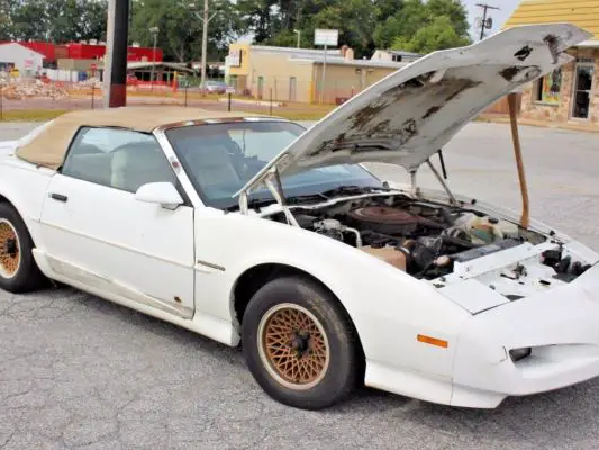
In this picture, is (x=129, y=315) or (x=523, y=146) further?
(x=523, y=146)

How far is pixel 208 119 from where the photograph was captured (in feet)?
16.1

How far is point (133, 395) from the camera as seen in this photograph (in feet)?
12.9

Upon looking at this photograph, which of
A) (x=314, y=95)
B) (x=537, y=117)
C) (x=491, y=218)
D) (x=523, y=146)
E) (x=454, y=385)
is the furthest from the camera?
(x=314, y=95)

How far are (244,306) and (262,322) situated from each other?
1.05ft

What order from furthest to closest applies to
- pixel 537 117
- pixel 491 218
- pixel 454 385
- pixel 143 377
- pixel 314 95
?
1. pixel 314 95
2. pixel 537 117
3. pixel 491 218
4. pixel 143 377
5. pixel 454 385

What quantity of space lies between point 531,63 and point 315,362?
6.97 feet

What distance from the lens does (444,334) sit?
11.0 feet

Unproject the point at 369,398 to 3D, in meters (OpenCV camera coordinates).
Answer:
(0.36, 0.90, 3.94)

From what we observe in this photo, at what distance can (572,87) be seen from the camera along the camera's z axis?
3105 cm

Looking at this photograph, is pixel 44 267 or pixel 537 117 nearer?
pixel 44 267

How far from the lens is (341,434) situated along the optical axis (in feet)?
11.7

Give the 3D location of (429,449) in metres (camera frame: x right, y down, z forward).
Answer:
(0.60, 1.02, 3.46)

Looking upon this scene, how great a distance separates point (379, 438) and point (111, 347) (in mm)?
1876

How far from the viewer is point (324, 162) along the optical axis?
460cm

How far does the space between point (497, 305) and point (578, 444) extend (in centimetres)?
77

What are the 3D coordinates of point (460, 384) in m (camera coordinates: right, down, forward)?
(0.71, 0.71, 3.37)

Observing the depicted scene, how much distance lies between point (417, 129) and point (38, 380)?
2.77m

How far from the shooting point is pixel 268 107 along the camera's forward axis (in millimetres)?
41698

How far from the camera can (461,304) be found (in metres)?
3.41

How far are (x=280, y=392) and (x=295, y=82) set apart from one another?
5243 centimetres

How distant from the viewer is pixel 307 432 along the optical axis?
3.58 m
